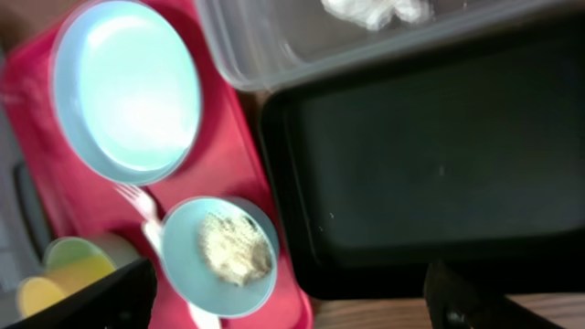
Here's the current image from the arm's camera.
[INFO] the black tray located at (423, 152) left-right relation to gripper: Right.
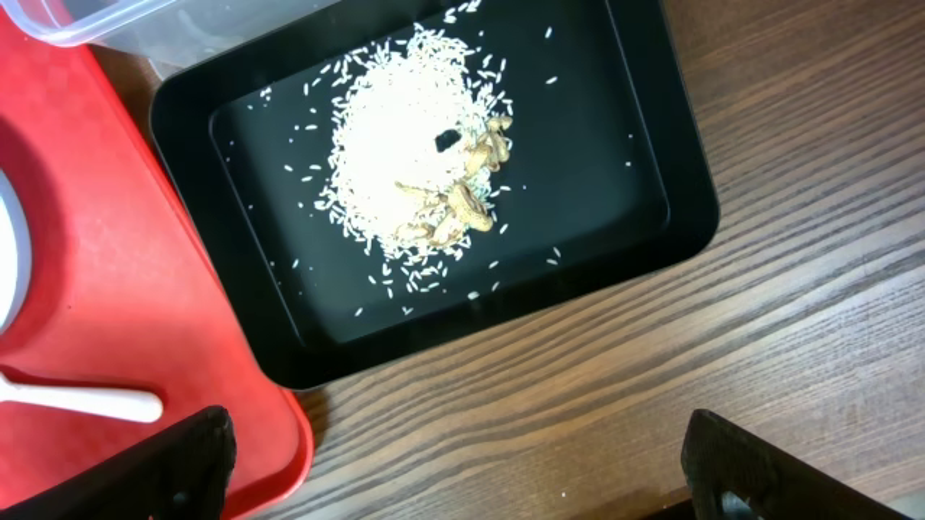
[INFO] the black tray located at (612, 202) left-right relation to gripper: Right.
